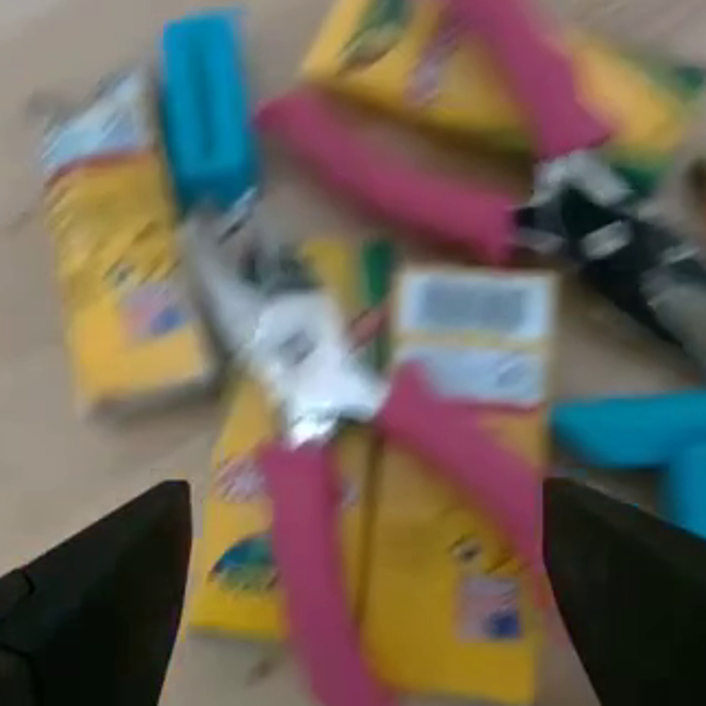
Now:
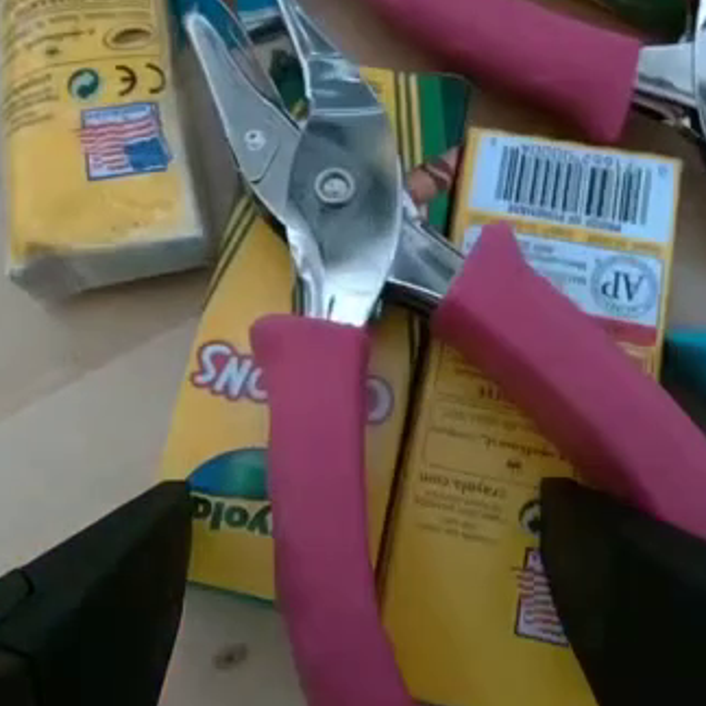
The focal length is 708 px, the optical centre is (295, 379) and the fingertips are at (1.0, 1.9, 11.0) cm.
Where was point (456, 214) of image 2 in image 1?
[389, 340]
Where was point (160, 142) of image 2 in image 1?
[176, 309]
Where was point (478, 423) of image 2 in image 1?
[422, 490]
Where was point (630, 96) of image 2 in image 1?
[506, 242]
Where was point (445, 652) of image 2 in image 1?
[410, 651]
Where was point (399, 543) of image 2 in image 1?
[373, 580]
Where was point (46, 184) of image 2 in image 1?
[100, 349]
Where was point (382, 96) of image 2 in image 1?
[326, 266]
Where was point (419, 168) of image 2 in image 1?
[363, 315]
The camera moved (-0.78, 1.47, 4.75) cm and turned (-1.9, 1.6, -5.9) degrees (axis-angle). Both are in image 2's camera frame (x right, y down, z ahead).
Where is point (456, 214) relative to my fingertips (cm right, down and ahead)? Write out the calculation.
In image 1: (389, 340)
Lens distortion: small
Without the rotation = (389, 340) rotated by (1.9, -1.6, 5.9) degrees = (374, 325)
Parallax in y = 325 - 214 = 111 px
Pixels from centre = 325 - 379 = -54 px
Depth = (focal length · move down - pixels from centre · move ahead) / parallax = (708 · 1.47 - (-54) · 4.75) / 111 = (1040.76 - (-256.5)) / 111 = 1297.26 / 111 = 11.7 cm
Right of the camera = (x - centre x) · depth / focal length = (456 - 295) · 11.7 / 708 = 2.7 cm
Down from the camera = (y - centre y) · depth / focal length = (214 - 379) · 11.7 / 708 = -2.7 cm
From the fingertips = (right, down, depth) - fingertips = (2.7, -2.7, 11.7) - (1.0, 1.9, 11.0) = (1.7, -4.6, 0.7) cm
Would closing now pinch that exact spot? no
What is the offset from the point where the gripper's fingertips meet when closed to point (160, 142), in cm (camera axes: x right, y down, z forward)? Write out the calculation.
In image 1: (176, 309)
Lens distortion: small
Without the rotation = (176, 309) rotated by (1.9, -1.6, 5.9) degrees = (164, 272)
Parallax in y = 272 - 142 = 130 px
Pixels from centre = 272 - 379 = -107 px
Depth = (focal length · move down - pixels from centre · move ahead) / parallax = (708 · 1.47 - (-107) · 4.75) / 130 = (1040.76 - (-508.25)) / 130 = 1549.01 / 130 = 11.9 cm
Right of the camera = (x - centre x) · depth / focal length = (160 - 295) · 11.9 / 708 = -2.3 cm
Down from the camera = (y - centre y) · depth / focal length = (142 - 379) · 11.9 / 708 = -4.0 cm
From the fingertips = (right, down, depth) - fingertips = (-2.3, -4.0, 11.9) - (1.0, 1.9, 11.0) = (-3.3, -5.9, 0.9) cm
Would closing now pinch that exact spot? no
